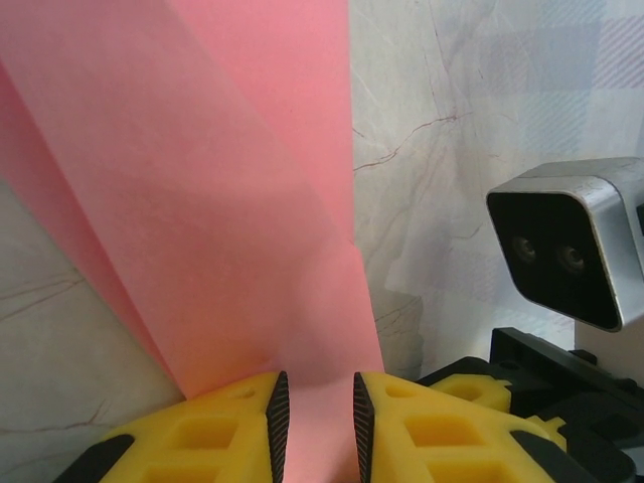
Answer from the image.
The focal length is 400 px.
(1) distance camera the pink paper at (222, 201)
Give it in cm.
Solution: ~7.3 cm
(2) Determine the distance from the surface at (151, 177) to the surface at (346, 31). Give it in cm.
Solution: ~5.7 cm
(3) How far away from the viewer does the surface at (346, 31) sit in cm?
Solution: ~8.9 cm
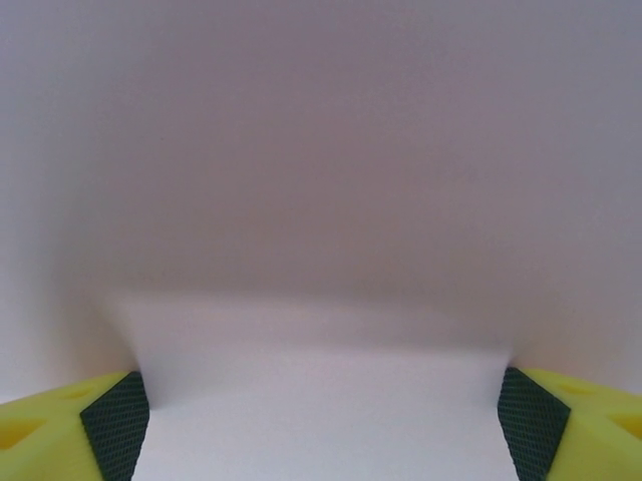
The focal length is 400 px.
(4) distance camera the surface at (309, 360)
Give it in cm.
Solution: ~8.8 cm
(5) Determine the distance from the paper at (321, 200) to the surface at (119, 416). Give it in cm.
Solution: ~6.2 cm
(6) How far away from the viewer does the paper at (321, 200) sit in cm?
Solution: ~7.2 cm
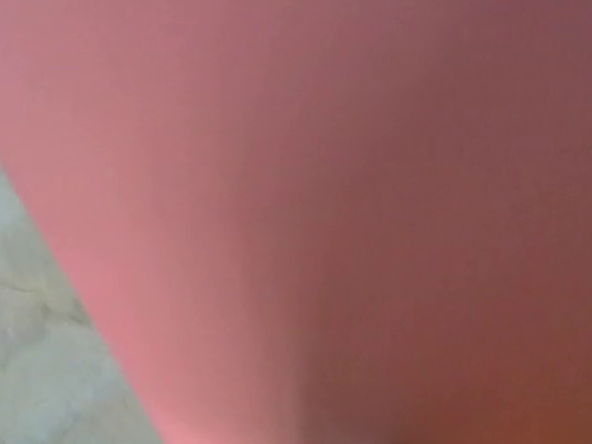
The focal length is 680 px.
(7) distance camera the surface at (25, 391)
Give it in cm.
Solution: ~14.6 cm
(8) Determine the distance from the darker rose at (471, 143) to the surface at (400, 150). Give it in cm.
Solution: ~0.7 cm
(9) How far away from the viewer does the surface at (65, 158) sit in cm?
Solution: ~9.6 cm
